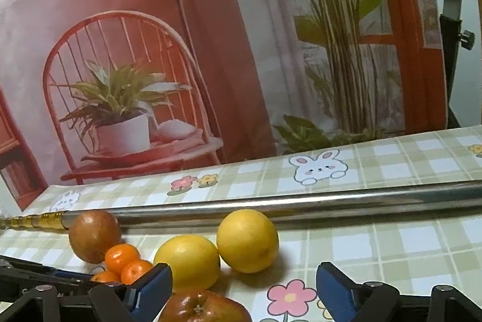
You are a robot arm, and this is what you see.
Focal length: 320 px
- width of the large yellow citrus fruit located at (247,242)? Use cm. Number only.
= 5.3
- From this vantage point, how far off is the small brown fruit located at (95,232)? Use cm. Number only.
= 33.3
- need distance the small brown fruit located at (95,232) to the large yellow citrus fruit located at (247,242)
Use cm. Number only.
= 18.5
